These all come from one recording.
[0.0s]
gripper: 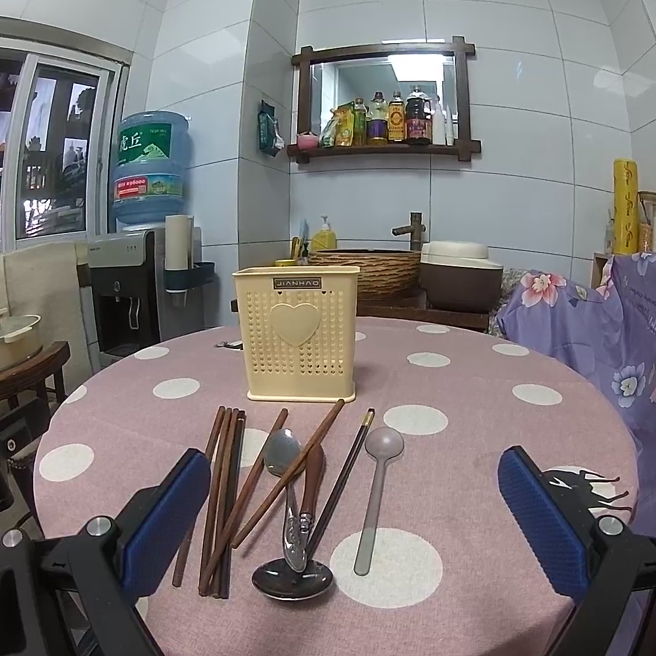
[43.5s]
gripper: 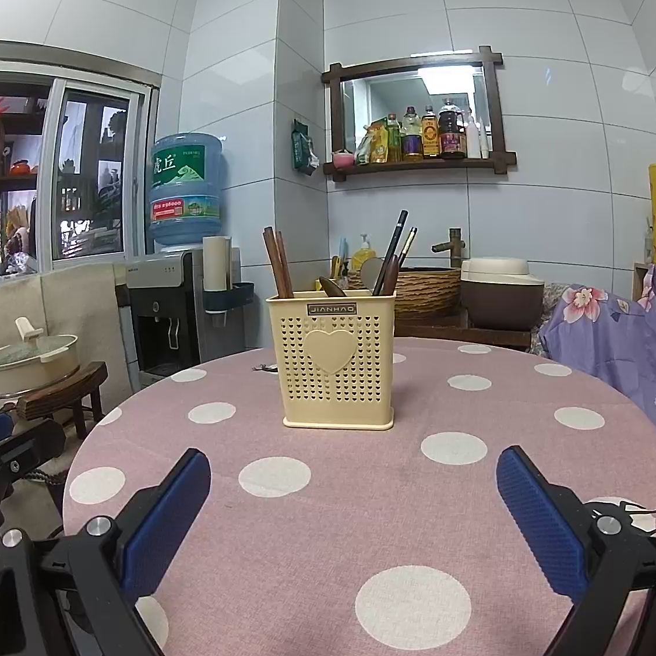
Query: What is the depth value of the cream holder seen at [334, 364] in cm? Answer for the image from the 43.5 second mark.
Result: Somewhere near 39.7 cm.
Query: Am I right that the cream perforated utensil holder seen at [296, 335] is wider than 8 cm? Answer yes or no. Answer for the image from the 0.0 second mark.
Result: yes
